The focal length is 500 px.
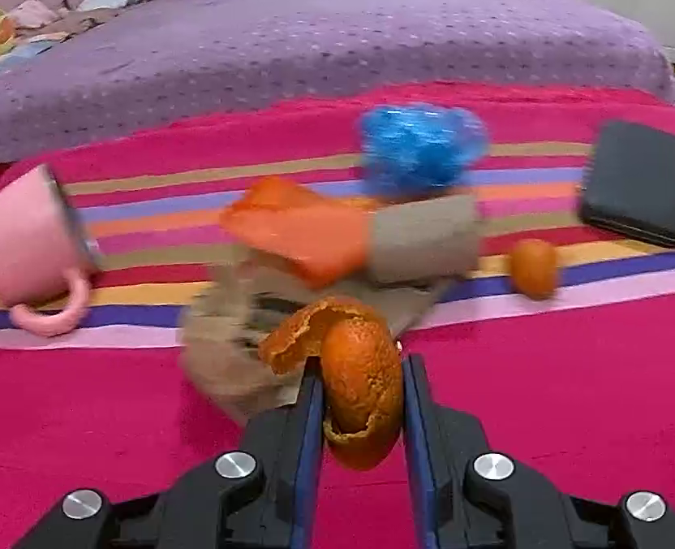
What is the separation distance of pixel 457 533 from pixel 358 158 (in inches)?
13.03

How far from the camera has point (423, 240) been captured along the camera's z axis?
23.7cm

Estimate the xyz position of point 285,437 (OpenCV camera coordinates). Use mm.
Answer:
(-9, 29, 88)

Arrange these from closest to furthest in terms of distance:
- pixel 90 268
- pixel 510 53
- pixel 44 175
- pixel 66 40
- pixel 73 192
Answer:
pixel 44 175 < pixel 90 268 < pixel 73 192 < pixel 510 53 < pixel 66 40

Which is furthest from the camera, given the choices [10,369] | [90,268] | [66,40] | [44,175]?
[66,40]

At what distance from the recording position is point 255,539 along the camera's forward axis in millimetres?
66

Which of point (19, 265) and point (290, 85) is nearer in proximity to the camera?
point (19, 265)

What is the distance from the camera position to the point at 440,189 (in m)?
0.34

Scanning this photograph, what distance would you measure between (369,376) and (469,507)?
3.9cm

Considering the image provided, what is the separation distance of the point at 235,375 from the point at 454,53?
0.90 meters

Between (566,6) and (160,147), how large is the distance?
1.15 m

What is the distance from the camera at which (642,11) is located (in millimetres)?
1982

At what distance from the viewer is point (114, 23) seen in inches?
64.94

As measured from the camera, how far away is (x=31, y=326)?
0.823ft

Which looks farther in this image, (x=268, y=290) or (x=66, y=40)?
(x=66, y=40)

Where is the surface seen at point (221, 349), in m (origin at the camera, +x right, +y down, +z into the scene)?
(-0.046, 0.030, 0.195)

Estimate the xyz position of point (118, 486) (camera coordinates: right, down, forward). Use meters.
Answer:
(-0.092, 0.089, 0.182)

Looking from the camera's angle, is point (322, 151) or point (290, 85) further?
point (290, 85)

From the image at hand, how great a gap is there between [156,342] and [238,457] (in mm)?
188

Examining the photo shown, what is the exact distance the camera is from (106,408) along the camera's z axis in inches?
8.52

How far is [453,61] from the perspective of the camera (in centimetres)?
91.5

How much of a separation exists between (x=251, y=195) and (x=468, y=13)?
94.6cm

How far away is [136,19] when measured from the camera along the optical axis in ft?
5.37
